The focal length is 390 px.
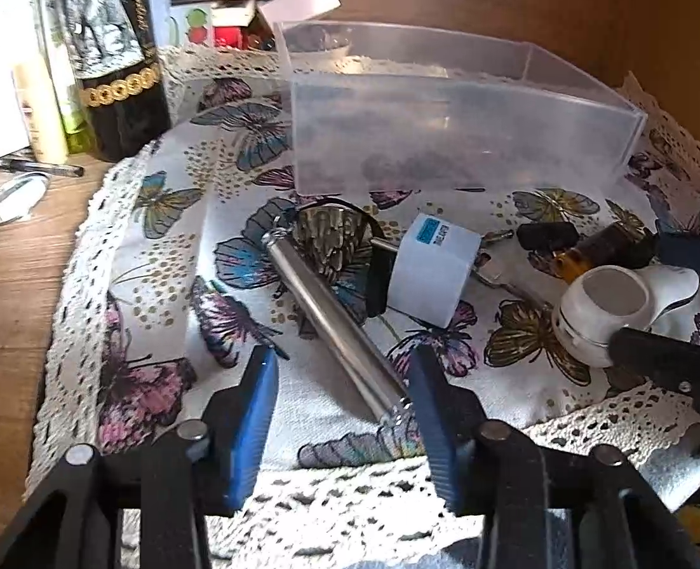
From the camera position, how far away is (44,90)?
0.206m

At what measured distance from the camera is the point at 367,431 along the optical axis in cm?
13.0

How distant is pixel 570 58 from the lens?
43.7cm

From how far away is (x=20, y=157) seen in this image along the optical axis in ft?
0.802

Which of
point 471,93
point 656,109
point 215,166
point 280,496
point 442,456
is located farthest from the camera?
point 656,109

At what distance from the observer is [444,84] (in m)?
0.172

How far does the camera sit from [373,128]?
7.48 inches

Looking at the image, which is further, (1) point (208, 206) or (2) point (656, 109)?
(2) point (656, 109)

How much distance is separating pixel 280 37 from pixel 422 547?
0.909ft

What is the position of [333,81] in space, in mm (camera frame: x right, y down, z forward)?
(-8, -94, 164)

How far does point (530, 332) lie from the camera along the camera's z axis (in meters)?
0.164

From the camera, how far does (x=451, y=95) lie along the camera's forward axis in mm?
178

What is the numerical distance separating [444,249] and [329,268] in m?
0.056

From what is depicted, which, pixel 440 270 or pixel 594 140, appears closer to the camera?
pixel 440 270

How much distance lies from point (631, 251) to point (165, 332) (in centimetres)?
25.8

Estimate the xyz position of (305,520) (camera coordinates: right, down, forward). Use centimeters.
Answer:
(-1.3, 7.4, 10.6)

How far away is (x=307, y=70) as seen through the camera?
312 millimetres

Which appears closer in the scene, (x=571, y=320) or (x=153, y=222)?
(x=571, y=320)

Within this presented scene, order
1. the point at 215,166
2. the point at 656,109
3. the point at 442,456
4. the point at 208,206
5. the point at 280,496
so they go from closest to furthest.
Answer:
the point at 442,456 < the point at 280,496 < the point at 208,206 < the point at 215,166 < the point at 656,109

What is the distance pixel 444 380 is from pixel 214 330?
9.5 centimetres

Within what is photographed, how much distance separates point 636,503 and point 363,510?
83mm

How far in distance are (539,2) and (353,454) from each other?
1.818 feet

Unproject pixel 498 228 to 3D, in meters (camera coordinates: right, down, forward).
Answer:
(0.086, -0.031, 0.213)
